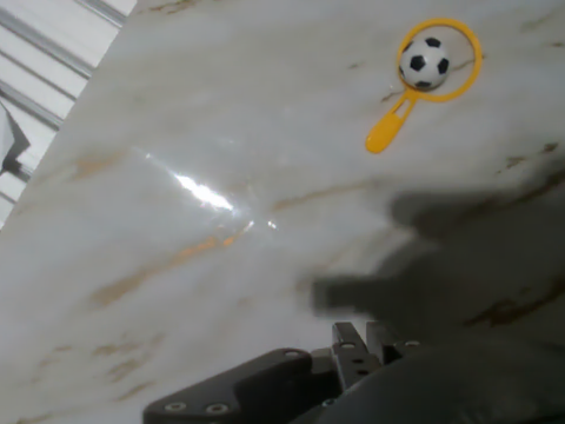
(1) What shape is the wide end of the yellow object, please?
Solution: A round ring
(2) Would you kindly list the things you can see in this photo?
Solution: Soccer ball, yellow hoop with handle, dark gripper, marble-patterned surface
(3) distance from camera to pixel <143, 257>, in centimeters? Reply in plain English.
Solution: Pixel <143, 257> sits about 39.8 cm away.
(4) Depth to pixel <424, 113>, please. (Unit: centimeters) Reply in plain English.
Solution: 39.5 cm from the camera.
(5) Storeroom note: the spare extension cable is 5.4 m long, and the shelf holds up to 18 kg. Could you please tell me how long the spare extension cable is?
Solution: 5.4 m
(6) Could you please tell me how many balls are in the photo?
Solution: There is one ball.
(7) Q: distance between pixel <152, 209> and the ball at <425, 61>, in centimeters? Reply in plain English.
Solution: That's roughly 22.0 cm.
(8) Depth estimate for the ball at <425, 61>, please. (Unit: centimeters) Reply in plain English.
Solution: About 36.3 cm.
